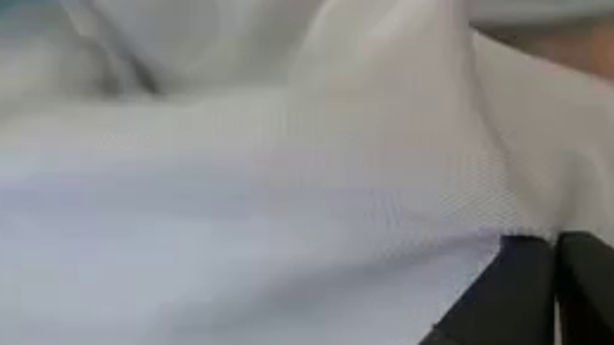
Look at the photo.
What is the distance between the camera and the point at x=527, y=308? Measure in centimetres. It's 7.7cm away.
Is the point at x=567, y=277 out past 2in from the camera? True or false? True
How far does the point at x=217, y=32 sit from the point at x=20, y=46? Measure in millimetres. It comes to 55mm.
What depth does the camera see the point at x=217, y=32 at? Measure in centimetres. About 18.2cm from the camera.
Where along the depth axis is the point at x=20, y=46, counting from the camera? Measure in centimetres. Depth: 20.7cm.
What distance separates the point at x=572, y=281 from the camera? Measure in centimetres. Estimated at 8.5cm.
